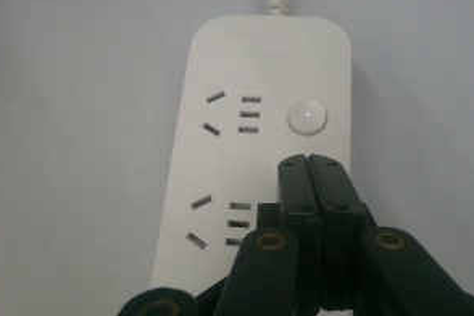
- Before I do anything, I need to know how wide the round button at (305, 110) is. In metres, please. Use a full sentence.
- The round button at (305, 110) is roughly 0.015 m across.
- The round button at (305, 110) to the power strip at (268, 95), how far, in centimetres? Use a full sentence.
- A straight line from the round button at (305, 110) to the power strip at (268, 95) would be 1.6 cm long.
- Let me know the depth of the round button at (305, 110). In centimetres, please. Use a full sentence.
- Measured from the camera, the round button at (305, 110) is 13.4 cm away.
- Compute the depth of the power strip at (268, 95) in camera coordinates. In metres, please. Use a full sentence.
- Measured from the camera, the power strip at (268, 95) is 0.138 m away.
